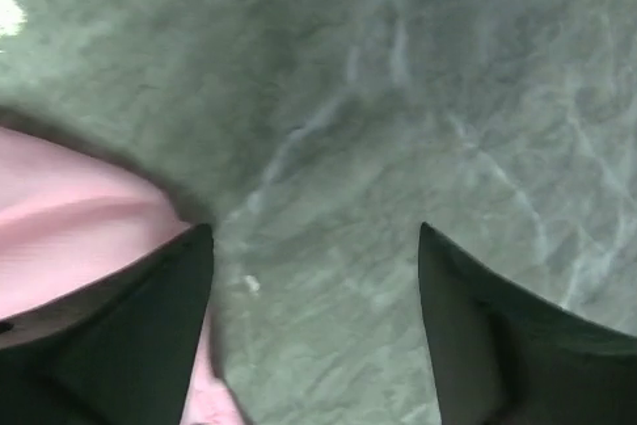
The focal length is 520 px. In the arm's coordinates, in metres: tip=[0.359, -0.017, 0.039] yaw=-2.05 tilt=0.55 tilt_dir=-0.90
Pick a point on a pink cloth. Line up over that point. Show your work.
Pink cloth: at (1, 203)
Where the gripper would land: (296, 201)
Gap right in the picture ≈ -0.087 m
Gap up in the picture ≈ 0.010 m
Picture right, in the arm's axes = (cos(yaw), sin(yaw)) = (cos(-2.05), sin(-2.05)) = (-0.461, -0.887)
Picture up, in the arm's axes = (-sin(yaw), cos(yaw)) = (0.887, -0.461)
Move = gap right · picture right + gap up · picture up = -0.087 · (-0.461, -0.887) + 0.010 · (0.887, -0.461) = (0.049, 0.073) m
New position = tip + move = (0.359, -0.017) + (0.049, 0.073) = (0.408, 0.056) m
Length of the move = √(0.049² + 0.073²) = 0.088 m
Lined up before moving (within 0.02 m)? 0.088 ≥ 0.02, so no
